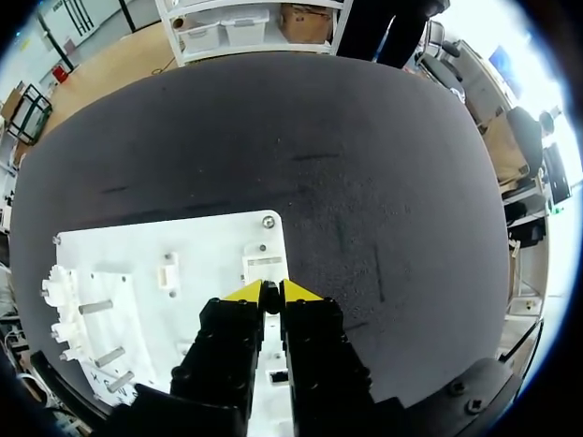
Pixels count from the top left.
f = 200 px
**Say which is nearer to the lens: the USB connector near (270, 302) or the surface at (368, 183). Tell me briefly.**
The USB connector near (270, 302), it seems.

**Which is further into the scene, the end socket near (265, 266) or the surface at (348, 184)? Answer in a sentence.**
That's the surface at (348, 184).

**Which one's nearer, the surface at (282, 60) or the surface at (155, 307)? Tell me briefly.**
Going with the surface at (155, 307).

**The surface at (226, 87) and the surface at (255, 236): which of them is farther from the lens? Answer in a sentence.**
The surface at (226, 87) sits farther back.

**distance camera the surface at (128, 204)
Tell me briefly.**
About 14 centimetres from the camera.

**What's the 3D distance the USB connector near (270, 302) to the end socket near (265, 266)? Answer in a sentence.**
They're about 3 centimetres apart.

